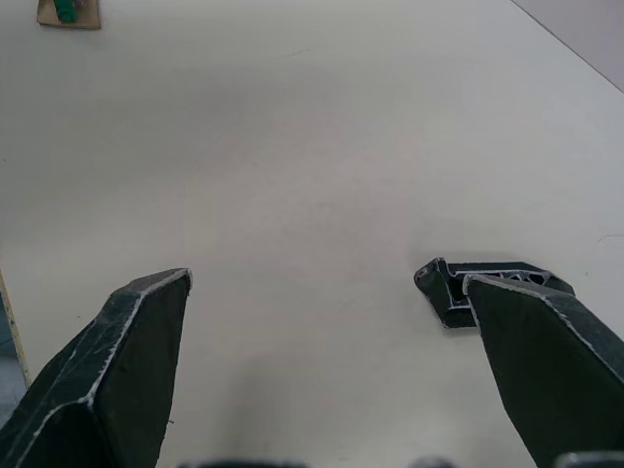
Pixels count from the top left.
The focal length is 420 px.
**Question:** How far away from the viewer does the spot at pixel <149, 213> sit?
**Answer:** 172 millimetres

**Question:** Can you measure the spot at pixel <500, 286> to the spot at pixel <377, 384>?
**Answer:** 71 millimetres

**Question:** Checking: how far is the spot at pixel <398, 240> from my camera right now?
**Answer:** 184 millimetres

**Question:** So how far away from us is the spot at pixel <296, 150> in this picture?
**Answer:** 207 millimetres

**Question:** Say how far the spot at pixel <398, 240> is from the spot at pixel <149, 213>.
**Answer:** 106 millimetres

**Question:** Tell me how far into the scene the spot at pixel <373, 397> sits, measured from the camera.
**Answer:** 140 millimetres

**Question:** What's the z-distance of the spot at pixel <299, 61> from the camera?
**Answer:** 244 millimetres

**Question:** Determine whether the spot at pixel <500, 286> or the spot at pixel <377, 384> is closer to the camera.
**Answer:** The spot at pixel <500, 286>

